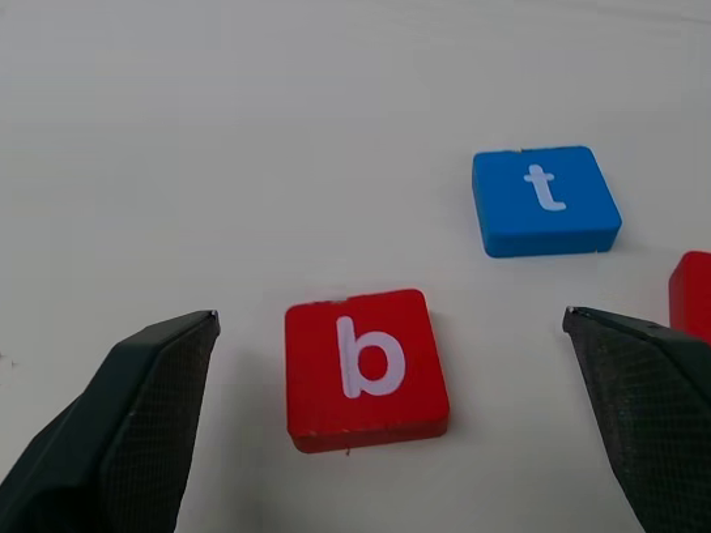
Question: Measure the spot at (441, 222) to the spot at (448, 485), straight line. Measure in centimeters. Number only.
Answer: 6.8

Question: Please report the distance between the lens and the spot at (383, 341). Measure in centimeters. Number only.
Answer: 10.7

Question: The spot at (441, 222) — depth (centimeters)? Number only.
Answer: 13.9

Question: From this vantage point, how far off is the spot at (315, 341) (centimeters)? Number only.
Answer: 10.8

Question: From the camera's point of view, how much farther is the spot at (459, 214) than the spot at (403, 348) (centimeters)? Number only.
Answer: 3.5

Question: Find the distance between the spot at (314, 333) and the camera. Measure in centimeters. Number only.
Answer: 10.9

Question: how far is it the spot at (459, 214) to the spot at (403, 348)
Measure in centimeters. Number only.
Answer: 5.0

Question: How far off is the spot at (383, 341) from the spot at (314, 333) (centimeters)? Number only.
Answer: 1.5

